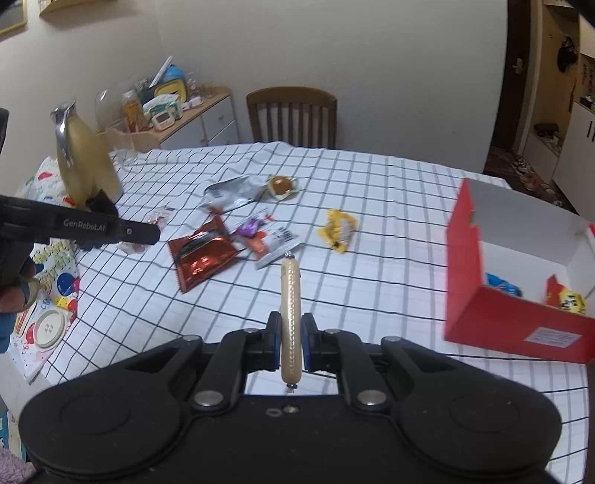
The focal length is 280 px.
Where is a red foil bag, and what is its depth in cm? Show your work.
Pixel: (199, 254)
Edges: (175, 267), (230, 237)
Size in the image = sqrt((230 - 175)**2 + (267 - 237)**2) = 63 px
Actual size ~ 9.0 cm
Depth = focal length * actual size / size in the image = 280 * 9.0 / 63 = 40.0 cm
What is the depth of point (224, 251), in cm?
38.4
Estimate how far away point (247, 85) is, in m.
1.13
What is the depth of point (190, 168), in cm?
63.2
